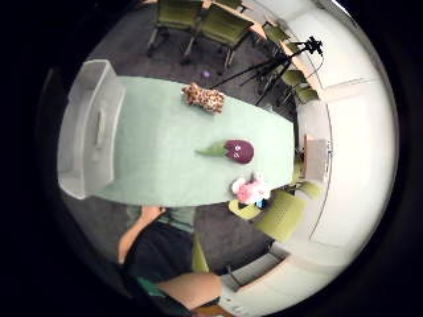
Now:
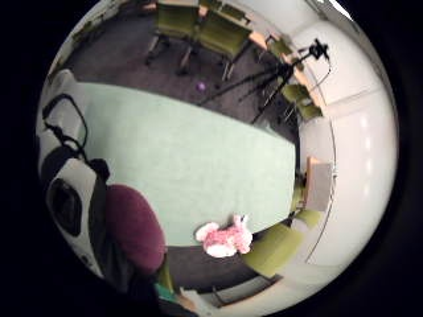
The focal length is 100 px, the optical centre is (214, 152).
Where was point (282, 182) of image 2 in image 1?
[284, 152]
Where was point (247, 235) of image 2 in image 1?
[266, 186]
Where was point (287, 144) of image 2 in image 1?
[287, 122]
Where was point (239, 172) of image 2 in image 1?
[256, 141]
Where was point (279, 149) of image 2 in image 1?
[281, 126]
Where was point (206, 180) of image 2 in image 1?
hidden
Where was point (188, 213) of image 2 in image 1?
[226, 171]
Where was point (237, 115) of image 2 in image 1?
[240, 99]
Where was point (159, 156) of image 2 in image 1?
[205, 131]
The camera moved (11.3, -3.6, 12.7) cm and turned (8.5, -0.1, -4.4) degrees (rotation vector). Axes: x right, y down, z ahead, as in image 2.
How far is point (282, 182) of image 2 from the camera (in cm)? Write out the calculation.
Match in image 1: (284, 152)
Lens distortion: too large to triangulate
Depth by eye ≈ 43.3 cm
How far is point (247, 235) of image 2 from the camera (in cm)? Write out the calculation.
Match in image 1: (266, 186)
Lens distortion: too large to triangulate
Depth by eye ≈ 24.0 cm
